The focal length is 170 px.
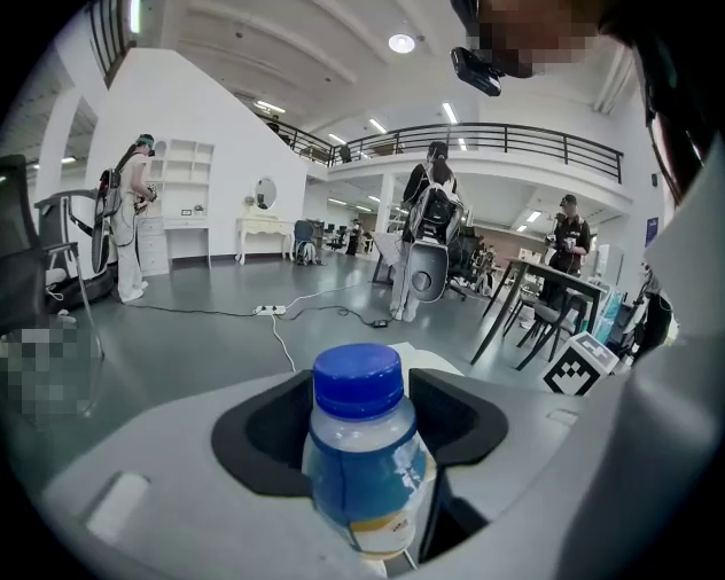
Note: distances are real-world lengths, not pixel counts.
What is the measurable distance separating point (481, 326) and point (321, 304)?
1668 millimetres

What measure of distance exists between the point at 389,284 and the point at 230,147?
11.342ft

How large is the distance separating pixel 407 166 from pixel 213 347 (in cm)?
470.4

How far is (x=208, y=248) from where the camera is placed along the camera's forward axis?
1.963m

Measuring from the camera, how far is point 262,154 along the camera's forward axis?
2346 mm

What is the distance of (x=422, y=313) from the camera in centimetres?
175.6

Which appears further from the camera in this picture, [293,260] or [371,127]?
[371,127]

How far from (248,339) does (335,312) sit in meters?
0.733

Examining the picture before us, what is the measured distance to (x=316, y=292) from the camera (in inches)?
72.43

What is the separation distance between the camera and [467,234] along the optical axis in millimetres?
2561

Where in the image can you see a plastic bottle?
(368, 465)

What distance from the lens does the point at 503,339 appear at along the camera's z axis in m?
1.375

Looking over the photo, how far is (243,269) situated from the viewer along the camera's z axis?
7.187ft

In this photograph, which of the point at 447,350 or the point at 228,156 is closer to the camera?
the point at 447,350

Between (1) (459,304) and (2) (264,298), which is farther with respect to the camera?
(1) (459,304)

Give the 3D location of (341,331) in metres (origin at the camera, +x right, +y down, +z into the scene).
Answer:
(-0.151, 0.300, 1.209)

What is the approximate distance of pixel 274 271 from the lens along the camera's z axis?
2381 mm

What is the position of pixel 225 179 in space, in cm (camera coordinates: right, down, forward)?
(-219.4, -177.4, 203.1)
